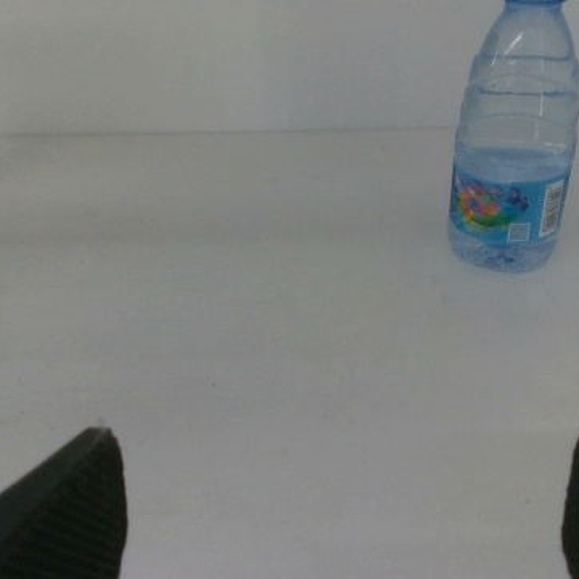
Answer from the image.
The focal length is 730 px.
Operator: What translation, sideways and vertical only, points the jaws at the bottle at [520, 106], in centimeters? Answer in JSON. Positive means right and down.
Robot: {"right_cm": 10.4, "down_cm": -2.7}
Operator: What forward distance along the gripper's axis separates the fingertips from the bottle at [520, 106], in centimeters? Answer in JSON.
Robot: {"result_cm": 29.4}
